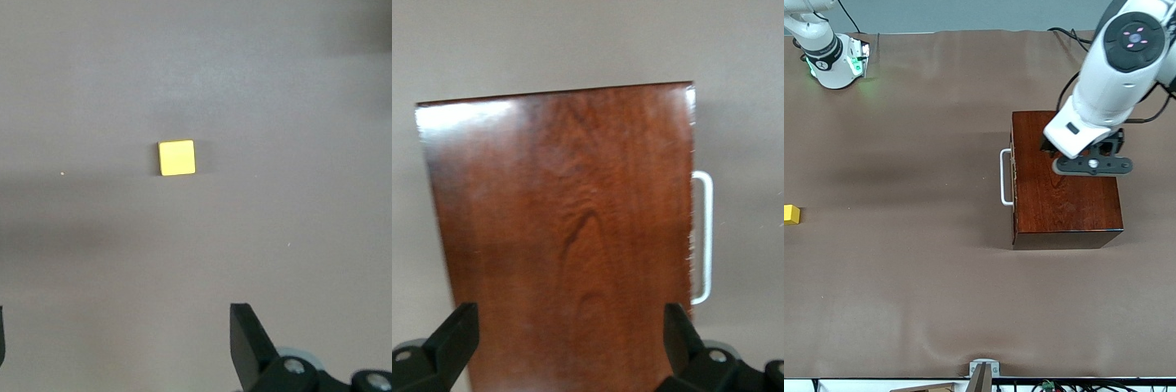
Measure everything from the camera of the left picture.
Getting the fingertips onto the block at pixel (177, 156) requires moving seven centimetres right, three centimetres up and forty-two centimetres forward.
